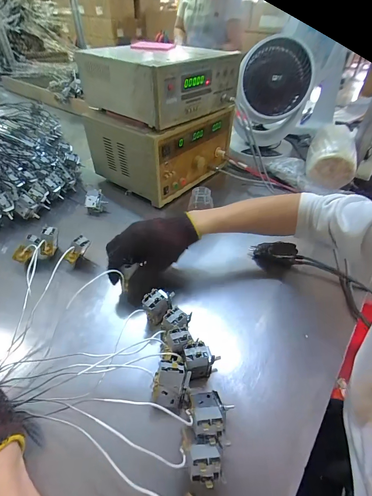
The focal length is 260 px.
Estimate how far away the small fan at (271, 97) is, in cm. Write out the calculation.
Edge pixels: (284, 35), (263, 148)
Real size ≈ 32.6 cm
Apparent size = √((284 - 263)² + (148 - 35)²) = 115 px
Depth = focal length · real size / apparent size = 260 · 32.6 / 115 = 73.7 cm
